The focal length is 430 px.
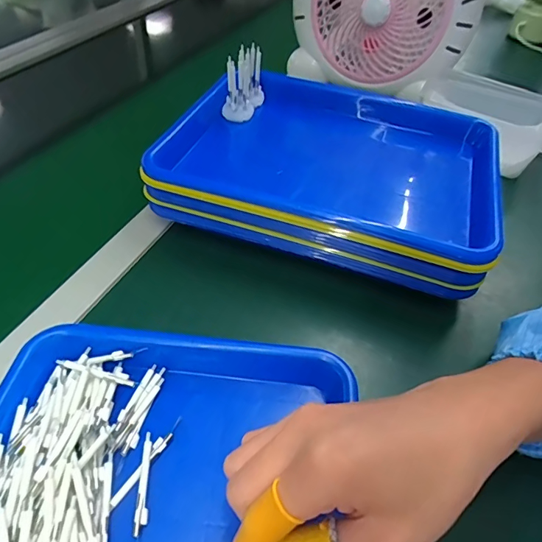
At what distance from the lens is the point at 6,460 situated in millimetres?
270

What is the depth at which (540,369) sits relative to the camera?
0.264 m

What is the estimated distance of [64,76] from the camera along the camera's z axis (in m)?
1.359

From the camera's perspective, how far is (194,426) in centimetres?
30.7

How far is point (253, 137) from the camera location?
0.517 meters

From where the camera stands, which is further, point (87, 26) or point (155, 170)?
point (87, 26)

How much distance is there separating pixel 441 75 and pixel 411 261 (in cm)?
34.4

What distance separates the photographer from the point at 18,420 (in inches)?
11.33

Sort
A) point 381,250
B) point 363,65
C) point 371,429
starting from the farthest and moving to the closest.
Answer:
point 363,65, point 381,250, point 371,429

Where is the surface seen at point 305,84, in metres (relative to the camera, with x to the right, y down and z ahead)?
(0.042, -0.223, 0.517)

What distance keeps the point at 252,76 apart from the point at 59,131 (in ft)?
4.239

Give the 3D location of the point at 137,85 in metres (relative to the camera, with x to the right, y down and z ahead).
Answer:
(-0.429, -0.595, 1.392)

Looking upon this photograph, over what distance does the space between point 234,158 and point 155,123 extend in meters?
0.552

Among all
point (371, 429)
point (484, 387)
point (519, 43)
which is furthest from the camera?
point (519, 43)

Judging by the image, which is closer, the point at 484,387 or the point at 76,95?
the point at 484,387

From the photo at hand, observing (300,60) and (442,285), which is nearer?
(442,285)

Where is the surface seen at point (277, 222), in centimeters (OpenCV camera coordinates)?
(0.6, -4.3, 38.7)

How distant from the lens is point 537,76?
72.8 centimetres

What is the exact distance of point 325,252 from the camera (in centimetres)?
39.4

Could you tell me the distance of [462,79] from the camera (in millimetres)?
554

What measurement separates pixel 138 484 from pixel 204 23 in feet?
5.126

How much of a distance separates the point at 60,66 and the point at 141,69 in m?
0.247

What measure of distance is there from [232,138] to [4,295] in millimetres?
588
